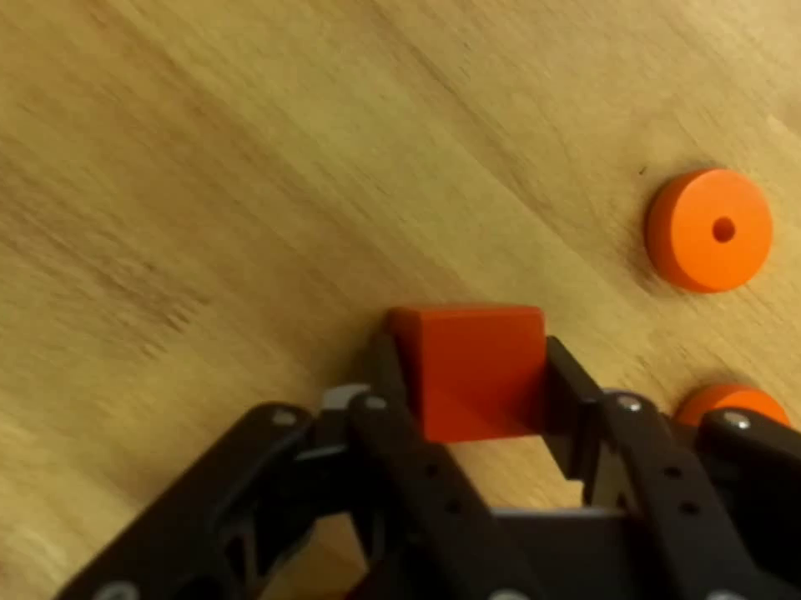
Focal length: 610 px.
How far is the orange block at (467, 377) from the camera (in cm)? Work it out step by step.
Real span ≈ 3.3 cm
Opposite edges: (466, 307), (469, 440)
Apparent span = √((469 - 466)² + (440 - 307)²) = 133 px
Depth = focal length × real span / apparent span = 610 × 3.3 / 133 = 15.1 cm
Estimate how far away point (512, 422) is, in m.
0.152
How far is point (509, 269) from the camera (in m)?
0.179
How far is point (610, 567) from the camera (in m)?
0.085
